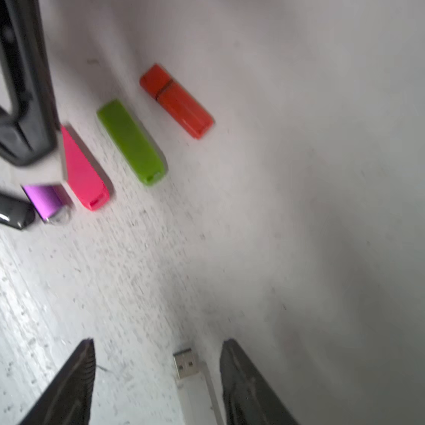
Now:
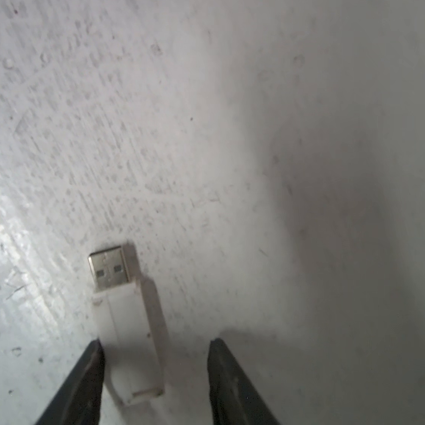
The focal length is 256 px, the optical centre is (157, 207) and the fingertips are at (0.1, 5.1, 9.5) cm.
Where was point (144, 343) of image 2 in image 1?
[208, 414]
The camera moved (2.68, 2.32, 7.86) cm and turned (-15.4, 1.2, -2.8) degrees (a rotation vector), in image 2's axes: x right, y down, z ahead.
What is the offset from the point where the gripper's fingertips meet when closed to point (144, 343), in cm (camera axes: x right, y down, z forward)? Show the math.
Same point in image 1: (208, 414)
Lens distortion: small
With the camera's turn undone = (208, 414) rotated by (15.4, -1.2, 2.8) degrees = (188, 320)
Disparity in x = 188 - 144 = 44 px
Pixels from centre = 188 - 157 = 31 px
Depth = (focal length * move right - pixels from centre * move ahead) / disparity = (256 * 2.68 - 31 * 7.86) / 44 = (686.08 - 243.66) / 44 = 442.42 / 44 = 10.1 cm
Right of the camera ≈ -0.5 cm
Down from the camera ≈ 4.9 cm
Offset = (right, down, depth) - fingertips = (-0.5, 4.9, 10.1) - (0.1, 5.1, 9.5) = (-0.6, -0.2, 0.6) cm
If I closed now, would that point be between the fingertips? yes
